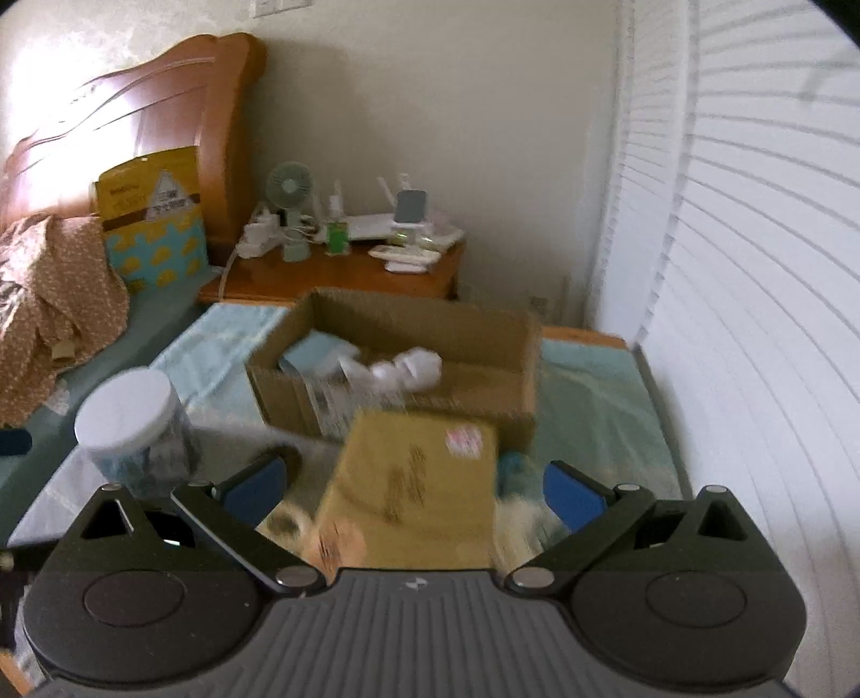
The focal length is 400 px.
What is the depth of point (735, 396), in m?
0.236
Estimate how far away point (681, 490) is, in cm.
28.0
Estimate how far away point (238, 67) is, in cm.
66.6
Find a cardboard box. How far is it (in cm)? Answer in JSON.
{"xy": [410, 495], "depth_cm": 21.0}
